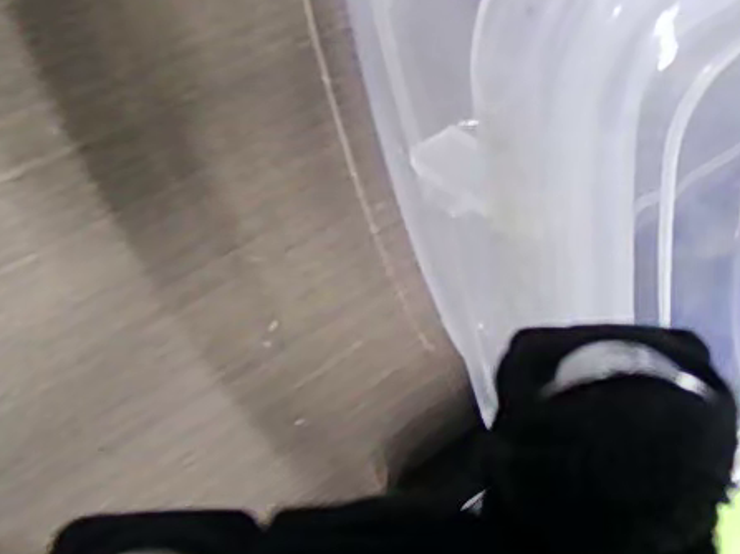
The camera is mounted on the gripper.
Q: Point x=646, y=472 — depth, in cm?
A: 6.1 centimeters.
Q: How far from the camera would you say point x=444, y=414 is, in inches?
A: 9.6 inches.
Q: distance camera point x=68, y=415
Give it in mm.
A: 179 millimeters.
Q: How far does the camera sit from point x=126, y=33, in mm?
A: 151 millimeters.
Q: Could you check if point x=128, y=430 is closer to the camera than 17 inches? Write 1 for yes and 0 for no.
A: 1
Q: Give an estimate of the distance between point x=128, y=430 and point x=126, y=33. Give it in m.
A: 0.078 meters.
